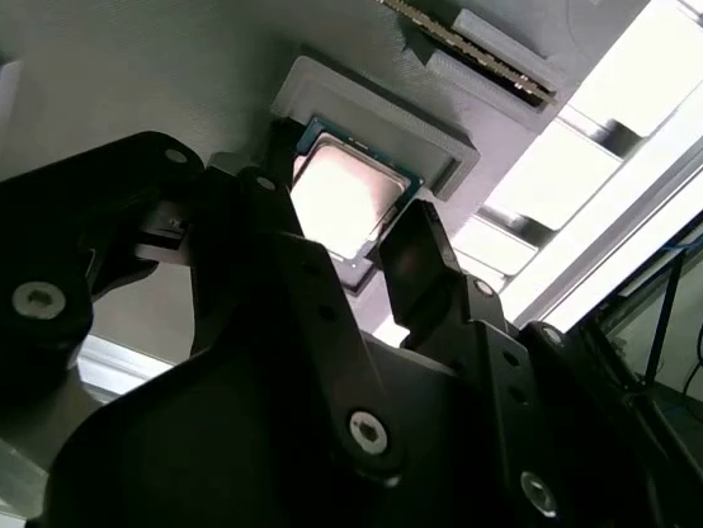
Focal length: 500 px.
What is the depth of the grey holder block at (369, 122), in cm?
14.0
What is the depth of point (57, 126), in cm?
14.9
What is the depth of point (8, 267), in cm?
6.8
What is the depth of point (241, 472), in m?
0.061
